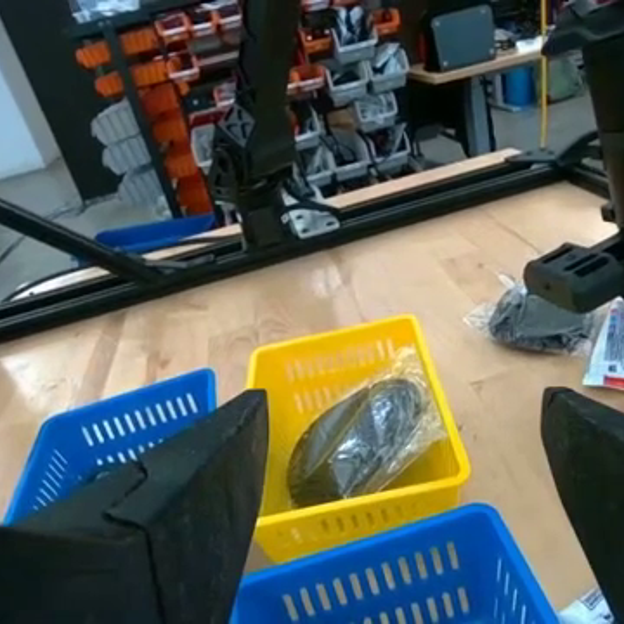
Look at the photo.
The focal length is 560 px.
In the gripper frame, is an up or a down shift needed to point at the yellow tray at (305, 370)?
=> down
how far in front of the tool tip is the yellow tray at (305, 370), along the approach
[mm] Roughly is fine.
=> 250
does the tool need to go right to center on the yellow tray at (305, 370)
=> no
